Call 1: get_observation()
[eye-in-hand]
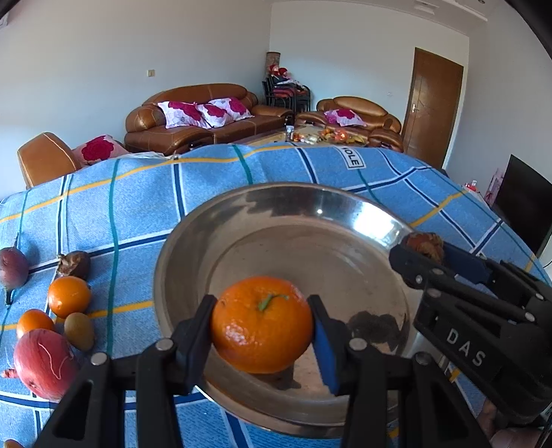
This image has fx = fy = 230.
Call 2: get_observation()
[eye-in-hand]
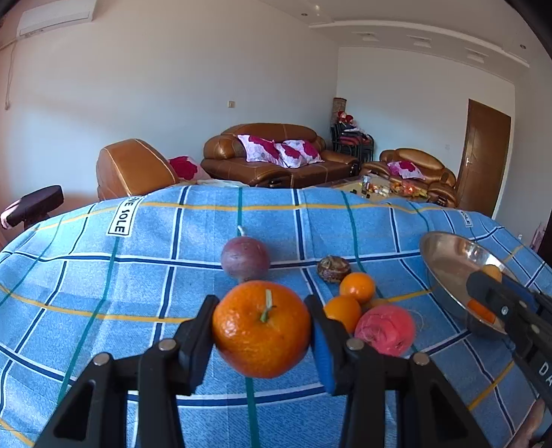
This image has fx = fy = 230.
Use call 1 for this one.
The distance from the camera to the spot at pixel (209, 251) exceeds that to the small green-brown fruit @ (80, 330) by 8.7 cm.
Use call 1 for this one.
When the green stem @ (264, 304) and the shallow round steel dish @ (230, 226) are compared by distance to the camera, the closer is the green stem.
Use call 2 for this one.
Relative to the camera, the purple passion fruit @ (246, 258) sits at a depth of 22.3 cm.
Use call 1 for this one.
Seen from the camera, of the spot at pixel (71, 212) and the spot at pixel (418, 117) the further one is the spot at pixel (418, 117).
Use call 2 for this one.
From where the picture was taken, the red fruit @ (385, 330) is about 14.2 cm away.
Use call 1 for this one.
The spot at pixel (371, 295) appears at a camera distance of 18.2 cm.
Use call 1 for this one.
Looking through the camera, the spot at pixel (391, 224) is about 21.9 cm away.
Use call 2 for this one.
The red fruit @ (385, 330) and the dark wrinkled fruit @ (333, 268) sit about 11.2 cm from each other.
